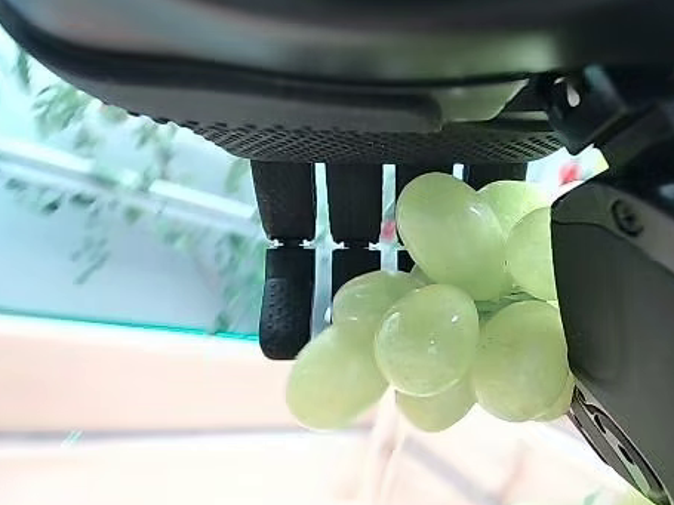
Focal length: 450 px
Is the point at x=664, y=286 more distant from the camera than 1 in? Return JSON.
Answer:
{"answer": true}
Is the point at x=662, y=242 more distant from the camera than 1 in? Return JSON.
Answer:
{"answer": true}
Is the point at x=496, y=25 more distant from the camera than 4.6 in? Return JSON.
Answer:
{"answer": false}
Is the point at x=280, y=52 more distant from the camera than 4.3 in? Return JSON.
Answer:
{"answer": false}
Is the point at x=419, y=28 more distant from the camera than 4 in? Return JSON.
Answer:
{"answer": false}
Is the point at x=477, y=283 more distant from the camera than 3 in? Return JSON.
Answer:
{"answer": true}
